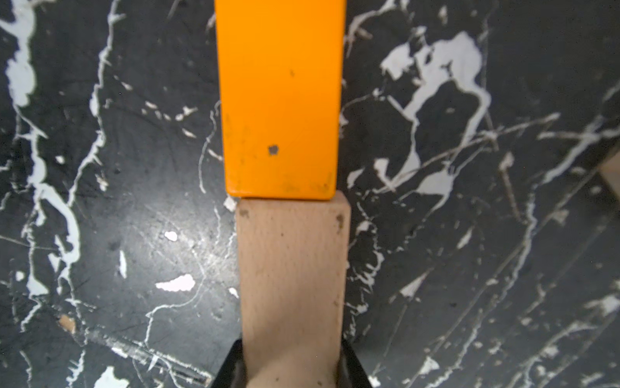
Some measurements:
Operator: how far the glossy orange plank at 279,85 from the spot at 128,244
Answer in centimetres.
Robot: around 7.5 centimetres
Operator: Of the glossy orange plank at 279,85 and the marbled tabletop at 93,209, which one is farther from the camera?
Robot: the marbled tabletop
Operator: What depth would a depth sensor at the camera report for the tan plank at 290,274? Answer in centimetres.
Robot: around 6.8 centimetres
